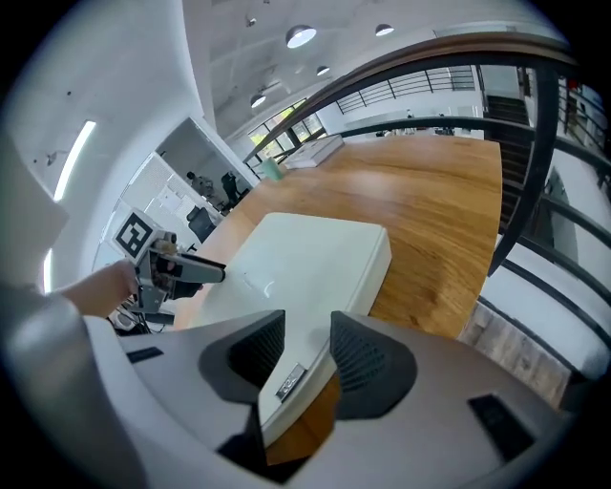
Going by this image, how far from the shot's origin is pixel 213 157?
146.20 inches

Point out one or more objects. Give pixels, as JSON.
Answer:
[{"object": "dark railing", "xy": [545, 126]}]

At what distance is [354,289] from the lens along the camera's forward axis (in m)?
0.117

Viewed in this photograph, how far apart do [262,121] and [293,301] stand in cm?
666.8

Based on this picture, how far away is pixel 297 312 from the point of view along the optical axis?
0.132 meters

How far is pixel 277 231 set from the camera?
0.238 metres

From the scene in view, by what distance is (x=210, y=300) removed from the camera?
230 millimetres

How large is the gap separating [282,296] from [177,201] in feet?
10.407

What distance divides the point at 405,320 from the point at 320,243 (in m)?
0.126

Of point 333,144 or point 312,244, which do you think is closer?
point 312,244

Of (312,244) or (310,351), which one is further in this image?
(312,244)

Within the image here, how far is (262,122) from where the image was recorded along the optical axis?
15.050ft

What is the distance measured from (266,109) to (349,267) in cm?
656.5

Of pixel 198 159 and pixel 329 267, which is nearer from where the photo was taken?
pixel 329 267

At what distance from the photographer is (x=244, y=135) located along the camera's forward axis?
178.06 inches

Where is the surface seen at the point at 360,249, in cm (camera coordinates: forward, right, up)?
(13.4, 5.3, -0.9)

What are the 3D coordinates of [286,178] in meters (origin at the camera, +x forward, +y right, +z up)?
(0.586, -0.082, 0.270)

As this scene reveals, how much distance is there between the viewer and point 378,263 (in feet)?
0.432
